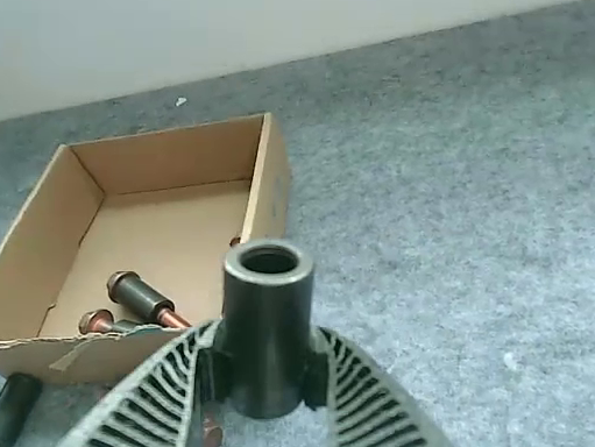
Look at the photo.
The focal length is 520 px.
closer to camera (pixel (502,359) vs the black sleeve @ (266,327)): black sleeve @ (266,327)
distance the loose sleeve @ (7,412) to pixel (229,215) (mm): 165
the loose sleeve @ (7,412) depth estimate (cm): 27
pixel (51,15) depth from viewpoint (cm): 45
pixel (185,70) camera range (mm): 481
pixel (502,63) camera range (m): 0.39
